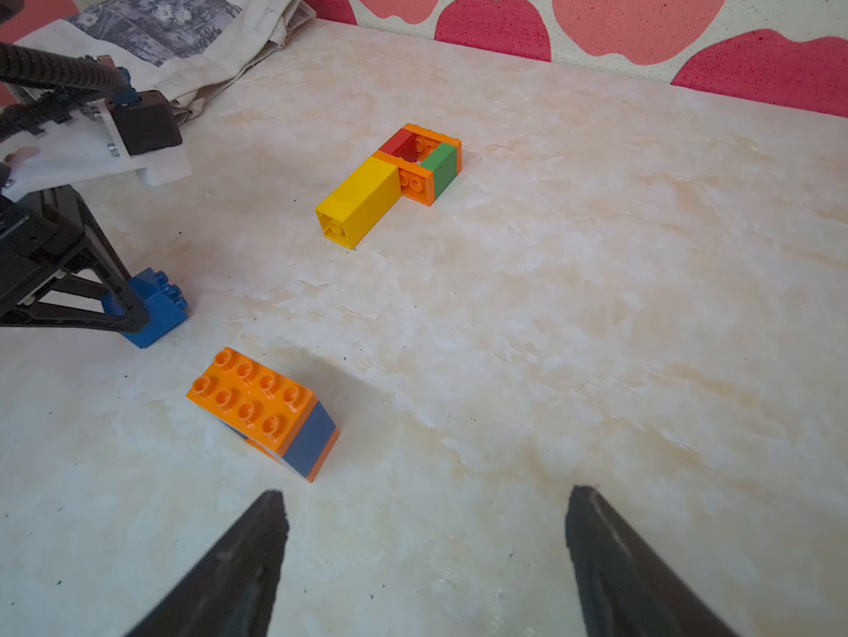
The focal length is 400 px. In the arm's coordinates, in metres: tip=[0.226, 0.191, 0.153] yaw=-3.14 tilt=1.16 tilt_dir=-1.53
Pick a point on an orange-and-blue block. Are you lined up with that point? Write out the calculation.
Orange-and-blue block: pixel (276, 413)
Spot straight below the gripper: (447, 583)
Error right in the picture ≈ -0.084 m
Error up in the picture ≈ 0.061 m
Picture right, in the arm's axes = (cos(yaw), sin(yaw)) = (cos(-3.14), sin(-3.14)) = (-1.000, -0.002)
Picture up, in the arm's axes = (-sin(yaw), cos(yaw)) = (0.002, -1.000)
Move = error right × picture right + error up × picture up = -0.084 × (-1.000, -0.002) + 0.061 × (0.002, -1.000) = (0.084, -0.061) m
Goal = tip + move = (0.226, 0.191) + (0.084, -0.061) = (0.310, 0.130) m
Length of the move = √(0.084² + (-0.061)²) = 0.104 m
Lined up (within 0.02 m)? 0.104 ≥ 0.02, so no
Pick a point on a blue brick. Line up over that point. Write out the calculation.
Blue brick: pixel (162, 298)
Spot straight below the gripper: (447, 583)
Error right in the picture ≈ -0.198 m
Error up in the picture ≈ 0.150 m
Picture right, in the arm's axes = (cos(yaw), sin(yaw)) = (cos(-3.14), sin(-3.14)) = (-1.000, -0.002)
Picture up, in the arm's axes = (-sin(yaw), cos(yaw)) = (0.002, -1.000)
Move = error right × picture right + error up × picture up = -0.198 × (-1.000, -0.002) + 0.150 × (0.002, -1.000) = (0.198, -0.150) m
Goal = tip + move = (0.226, 0.191) + (0.198, -0.150) = (0.424, 0.041) m
Length of the move = √(0.198² + (-0.150)²) = 0.248 m
Lined up to begin with (within 0.02 m)? 0.248 ≥ 0.02, so no
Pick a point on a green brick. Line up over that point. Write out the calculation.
Green brick: pixel (441, 160)
Spot straight below the gripper: (447, 583)
Error right in the picture ≈ 0.003 m
Error up in the picture ≈ 0.293 m
Picture right, in the arm's axes = (cos(yaw), sin(yaw)) = (cos(-3.14), sin(-3.14)) = (-1.000, -0.002)
Picture up, in the arm's axes = (-sin(yaw), cos(yaw)) = (0.002, -1.000)
Move = error right × picture right + error up × picture up = 0.003 × (-1.000, -0.002) + 0.293 × (0.002, -1.000) = (-0.002, -0.293) m
Goal = tip + move = (0.226, 0.191) + (-0.002, -0.293) = (0.224, -0.102) m
Length of the move = √((-0.002)² + (-0.293)²) = 0.293 m
Lined up to begin with (within 0.02 m)? 0.293 ≥ 0.02, so no
